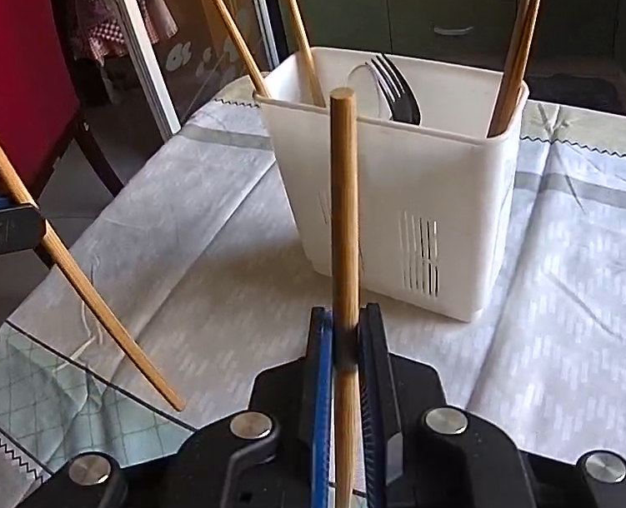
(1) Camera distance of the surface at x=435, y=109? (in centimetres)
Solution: 28.1 centimetres
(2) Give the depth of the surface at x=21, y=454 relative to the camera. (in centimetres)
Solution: 31.9 centimetres
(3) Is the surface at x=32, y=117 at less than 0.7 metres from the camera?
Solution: no
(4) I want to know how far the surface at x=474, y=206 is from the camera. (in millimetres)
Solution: 248 millimetres
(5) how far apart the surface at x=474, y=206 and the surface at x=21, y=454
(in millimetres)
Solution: 355 millimetres
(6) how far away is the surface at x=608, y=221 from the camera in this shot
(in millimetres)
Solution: 365 millimetres
